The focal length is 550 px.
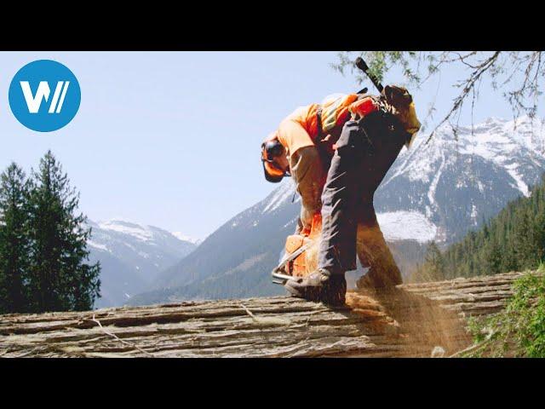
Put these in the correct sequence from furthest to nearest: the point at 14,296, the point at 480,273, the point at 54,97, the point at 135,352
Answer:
the point at 480,273
the point at 14,296
the point at 54,97
the point at 135,352

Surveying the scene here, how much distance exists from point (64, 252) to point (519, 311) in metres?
15.7

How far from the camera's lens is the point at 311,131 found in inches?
129

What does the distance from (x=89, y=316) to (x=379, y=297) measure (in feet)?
5.03

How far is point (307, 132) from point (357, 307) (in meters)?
1.08

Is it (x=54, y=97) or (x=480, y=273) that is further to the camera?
(x=480, y=273)

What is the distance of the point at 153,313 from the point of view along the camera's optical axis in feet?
9.07

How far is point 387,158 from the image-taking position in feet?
11.0

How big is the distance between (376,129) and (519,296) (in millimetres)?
1210

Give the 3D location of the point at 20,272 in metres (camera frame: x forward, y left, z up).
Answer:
(15.49, 7.16, -1.92)

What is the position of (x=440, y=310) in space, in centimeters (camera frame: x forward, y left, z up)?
(292, -90, -57)

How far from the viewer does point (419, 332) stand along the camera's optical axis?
2746 millimetres

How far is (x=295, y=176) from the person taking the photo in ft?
10.5

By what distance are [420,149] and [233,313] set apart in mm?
1738

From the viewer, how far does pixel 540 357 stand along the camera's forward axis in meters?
2.90

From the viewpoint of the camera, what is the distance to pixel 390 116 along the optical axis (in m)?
3.11

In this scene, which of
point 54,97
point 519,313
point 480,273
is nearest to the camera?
point 519,313

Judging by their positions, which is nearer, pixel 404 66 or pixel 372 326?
pixel 372 326

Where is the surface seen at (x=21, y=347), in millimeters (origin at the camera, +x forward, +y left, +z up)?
(2465, 1132, -644)

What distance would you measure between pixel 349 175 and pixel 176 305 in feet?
3.78

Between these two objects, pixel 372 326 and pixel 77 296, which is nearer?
pixel 372 326

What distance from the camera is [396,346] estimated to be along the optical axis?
8.75 ft

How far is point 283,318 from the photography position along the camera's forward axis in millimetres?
2762
